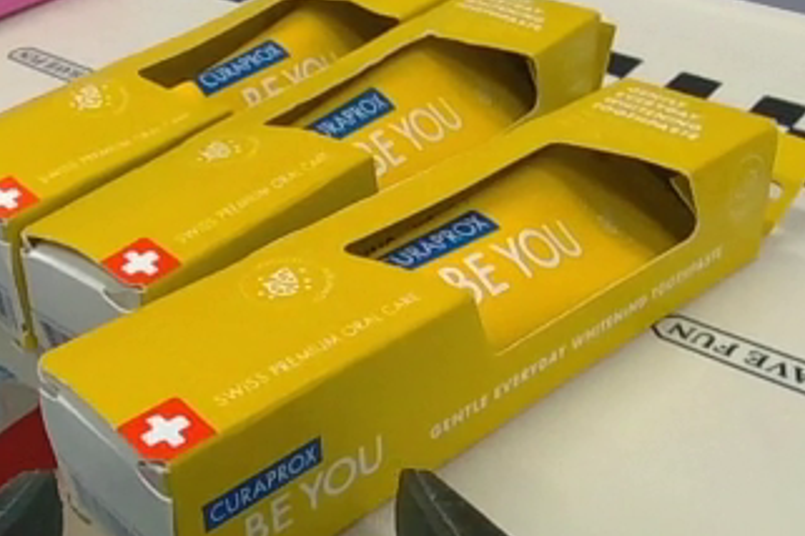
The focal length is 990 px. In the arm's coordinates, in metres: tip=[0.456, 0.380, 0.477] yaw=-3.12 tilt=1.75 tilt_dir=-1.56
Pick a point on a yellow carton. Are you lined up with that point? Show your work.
Yellow carton: at (239, 419)
Where the gripper would land if lowered straight down: (224, 493)
Gap right in the image ~ 0.003 m
Gap up in the image ~ 0.000 m
Image right, in the arm's axes = (cos(yaw), sin(yaw)) = (cos(-3.12), sin(-3.12)) = (-1.000, -0.022)
Image up, in the arm's axes = (-sin(yaw), cos(yaw)) = (0.022, -1.000)
Move = gap right * image right + gap up * image up = 0.003 * (-1.000, -0.022) + 0.000 * (0.022, -1.000) = (-0.003, 0.000) m
Target = tip + move = (0.456, 0.380) + (-0.003, 0.000) = (0.453, 0.380) m
Distance to move = sqrt((-0.003)**2 + 0.000**2) = 0.003 m
Lined up (within 0.02 m)? 0.003 < 0.02, so yes
